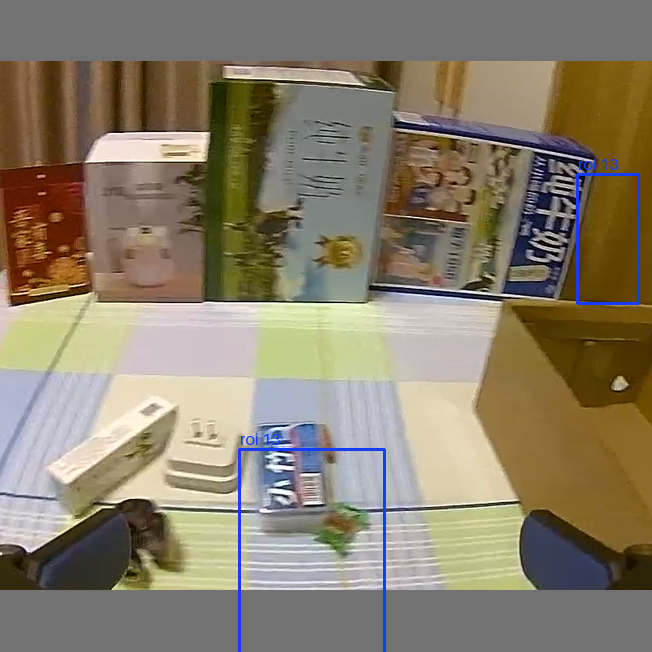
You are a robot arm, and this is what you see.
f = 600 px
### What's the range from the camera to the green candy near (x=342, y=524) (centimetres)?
43.2cm

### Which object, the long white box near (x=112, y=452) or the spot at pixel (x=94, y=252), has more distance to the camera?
the spot at pixel (x=94, y=252)

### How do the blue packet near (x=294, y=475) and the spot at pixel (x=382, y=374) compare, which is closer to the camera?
the blue packet near (x=294, y=475)

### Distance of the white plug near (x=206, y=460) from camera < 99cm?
yes

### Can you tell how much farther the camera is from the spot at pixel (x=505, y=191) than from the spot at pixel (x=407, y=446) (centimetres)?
18.0cm

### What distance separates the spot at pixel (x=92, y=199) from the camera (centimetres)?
61.7cm

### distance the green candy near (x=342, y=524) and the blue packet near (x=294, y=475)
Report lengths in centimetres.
5.3cm

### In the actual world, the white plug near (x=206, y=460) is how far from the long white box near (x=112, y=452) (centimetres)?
7.5cm

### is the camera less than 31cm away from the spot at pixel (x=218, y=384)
no

